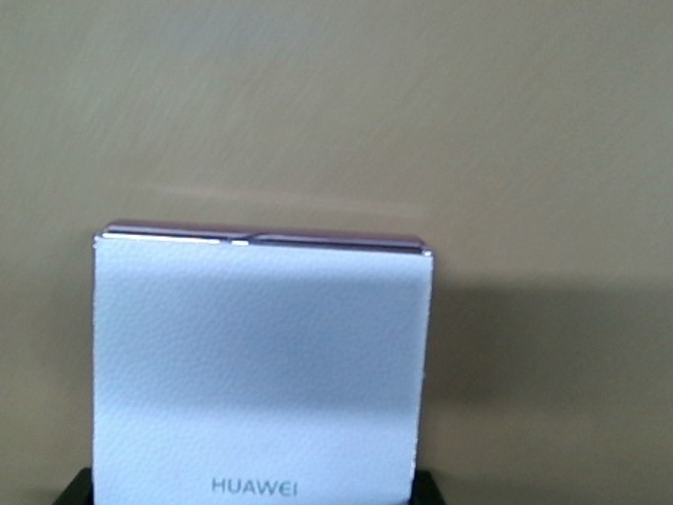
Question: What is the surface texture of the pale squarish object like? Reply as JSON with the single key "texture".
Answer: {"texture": "pebbled, leather-like"}

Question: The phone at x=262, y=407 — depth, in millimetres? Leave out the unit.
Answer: 128

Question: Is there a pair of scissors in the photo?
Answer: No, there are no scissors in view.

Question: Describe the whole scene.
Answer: A pale, squarish device with a shiny purplish edge sits at the bottom of the view, in front of a plain tan surface. Dark gripper tips show on either side of it, and a soft shadow falls to its right. The image is slightly blurry.

